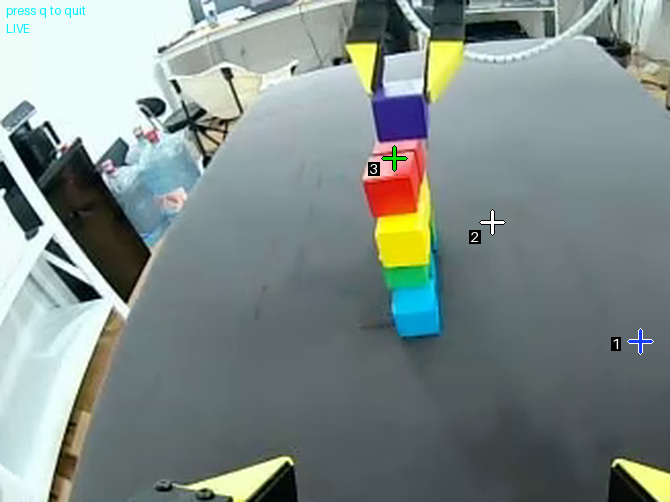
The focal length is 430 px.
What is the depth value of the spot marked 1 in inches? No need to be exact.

10 in

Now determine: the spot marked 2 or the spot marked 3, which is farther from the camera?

the spot marked 2

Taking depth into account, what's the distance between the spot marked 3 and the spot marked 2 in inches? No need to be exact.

6 in

